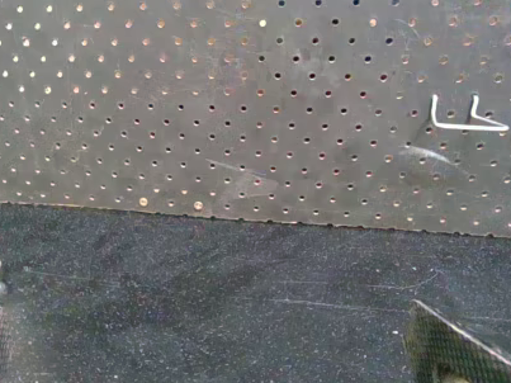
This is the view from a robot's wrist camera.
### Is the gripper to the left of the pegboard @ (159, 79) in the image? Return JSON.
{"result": false}

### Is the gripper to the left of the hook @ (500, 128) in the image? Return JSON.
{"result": true}

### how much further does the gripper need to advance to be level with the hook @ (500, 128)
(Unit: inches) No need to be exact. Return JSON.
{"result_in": 9}

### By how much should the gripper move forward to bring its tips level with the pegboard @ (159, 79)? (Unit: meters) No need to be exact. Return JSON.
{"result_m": 0.26}

